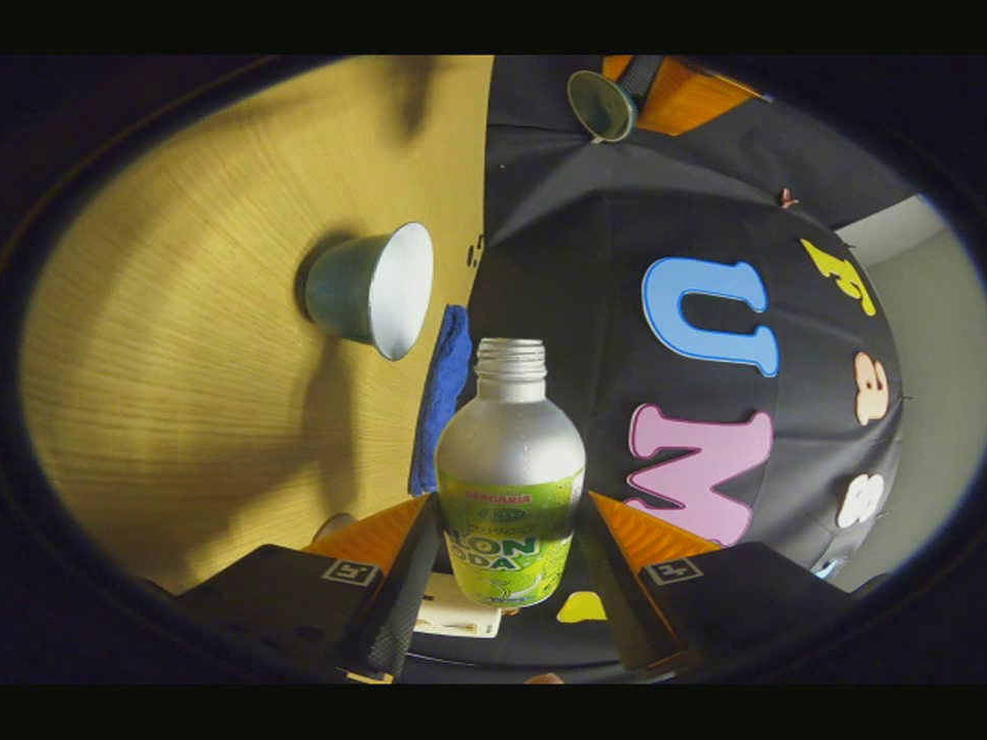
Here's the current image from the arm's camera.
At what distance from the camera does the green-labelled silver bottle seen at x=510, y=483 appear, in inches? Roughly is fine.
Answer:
4 inches or so.
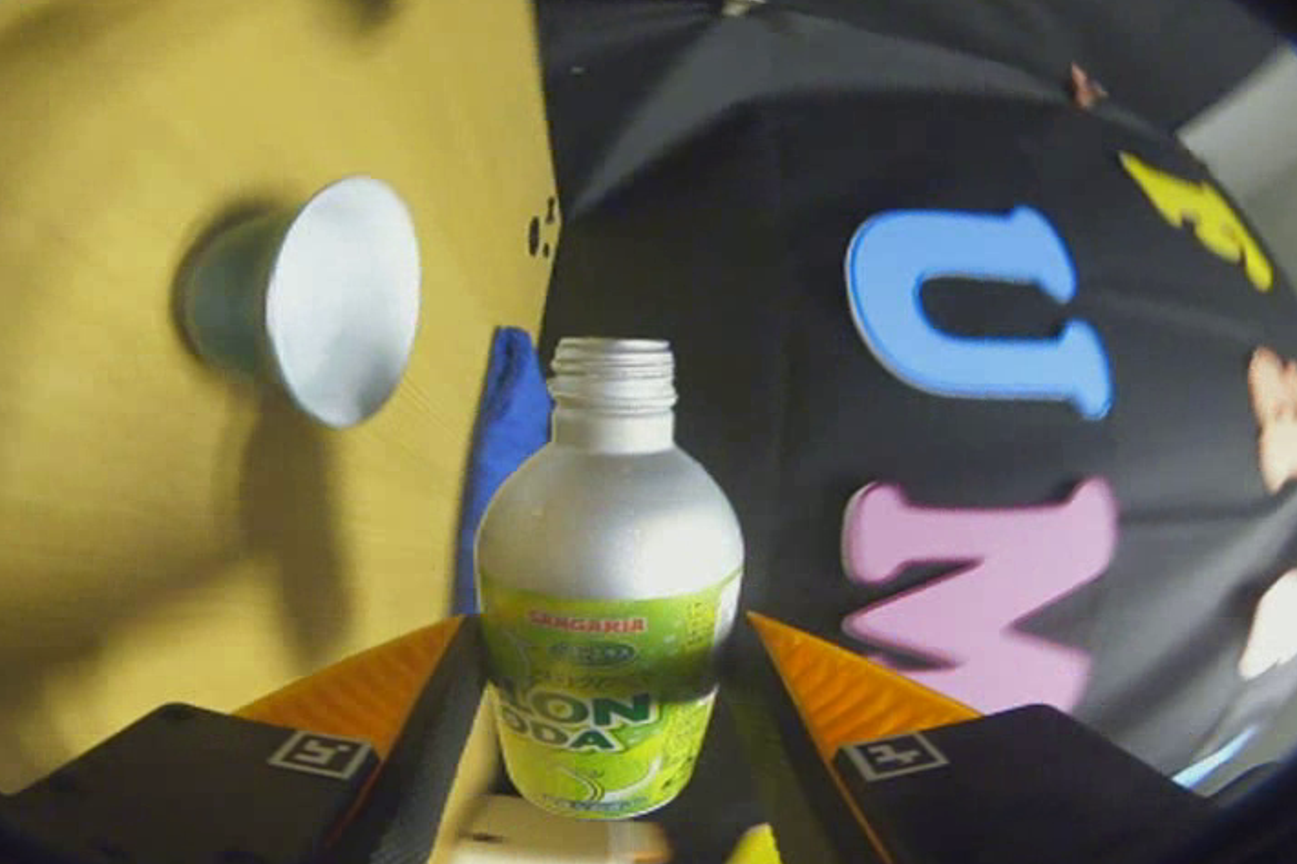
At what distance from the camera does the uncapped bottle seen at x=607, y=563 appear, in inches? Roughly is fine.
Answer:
4 inches or so.
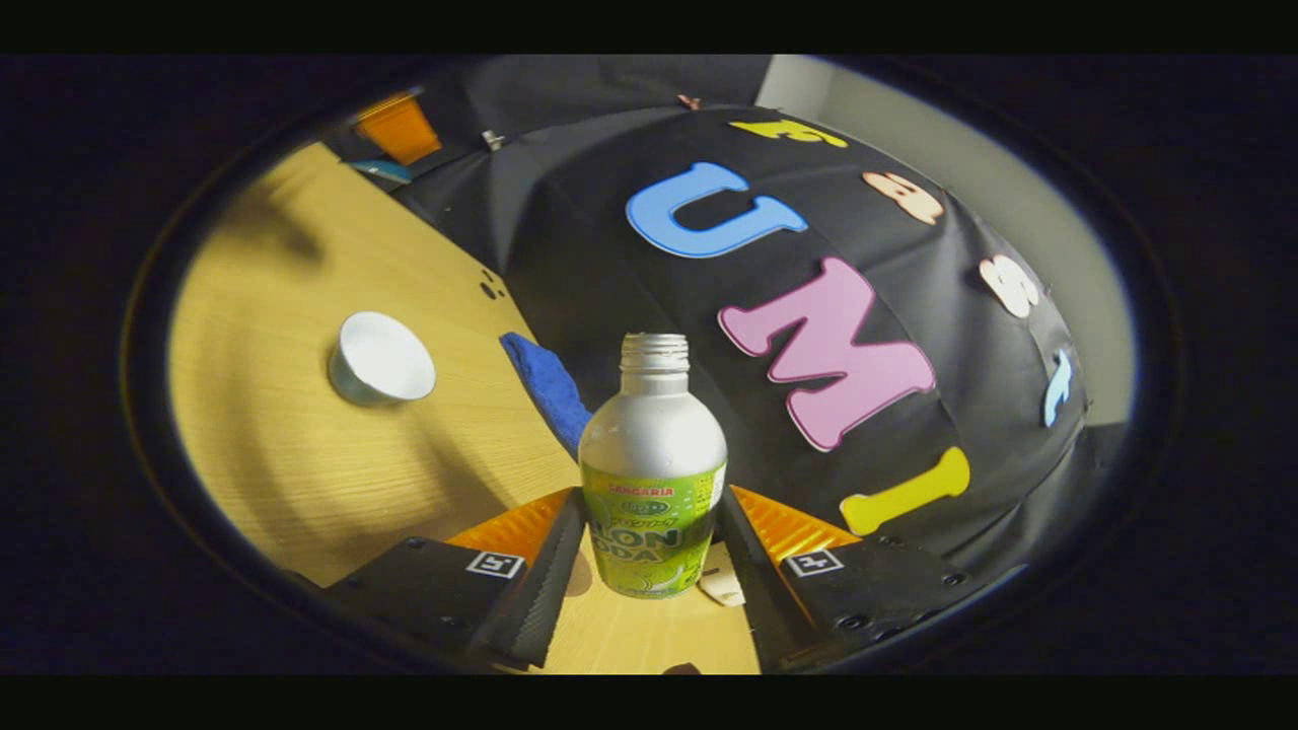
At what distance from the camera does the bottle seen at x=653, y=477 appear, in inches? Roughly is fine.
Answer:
4 inches or so.
